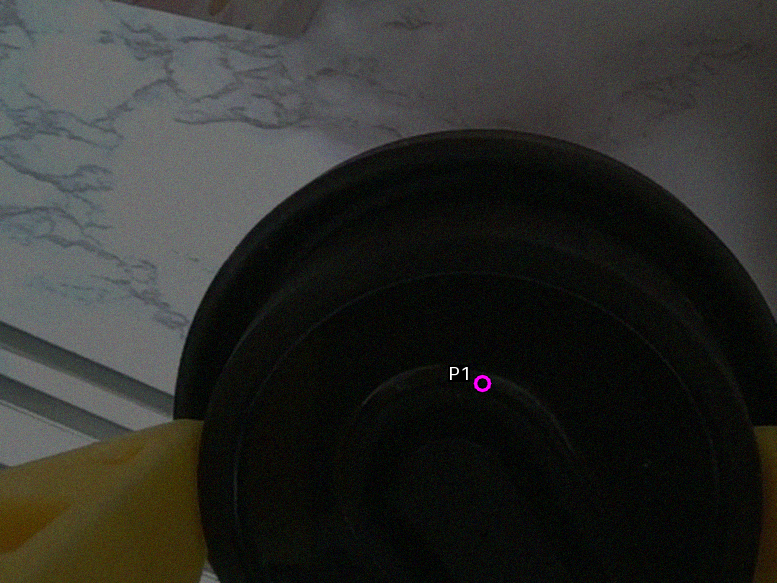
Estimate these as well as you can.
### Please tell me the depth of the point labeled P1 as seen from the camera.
8.2 centimeters.

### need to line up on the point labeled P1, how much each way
Right by 0.1 centimeters, up by 1.7 centimeters.

